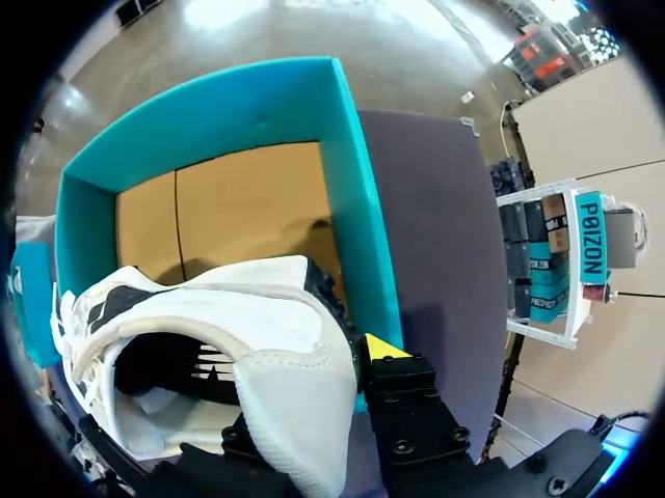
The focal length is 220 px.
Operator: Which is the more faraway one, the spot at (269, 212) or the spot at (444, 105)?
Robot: The spot at (444, 105)
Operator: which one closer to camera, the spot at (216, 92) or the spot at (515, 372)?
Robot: The spot at (216, 92)
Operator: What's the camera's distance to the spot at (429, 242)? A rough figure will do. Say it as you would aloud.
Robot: Three hundred seven millimetres
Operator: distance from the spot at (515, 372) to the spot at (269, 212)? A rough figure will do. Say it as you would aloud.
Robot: Two thousand one hundred twenty-nine millimetres
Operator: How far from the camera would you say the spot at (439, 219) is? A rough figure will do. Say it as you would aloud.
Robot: Three hundred eleven millimetres
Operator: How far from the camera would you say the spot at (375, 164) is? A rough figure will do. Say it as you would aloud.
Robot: Two hundred ninety-one millimetres
